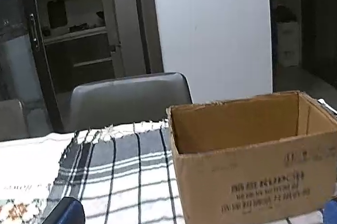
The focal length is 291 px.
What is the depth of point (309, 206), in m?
0.416
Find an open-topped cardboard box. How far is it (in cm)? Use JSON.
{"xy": [254, 168], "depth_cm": 36.2}
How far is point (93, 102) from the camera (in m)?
0.825
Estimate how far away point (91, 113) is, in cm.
82.0
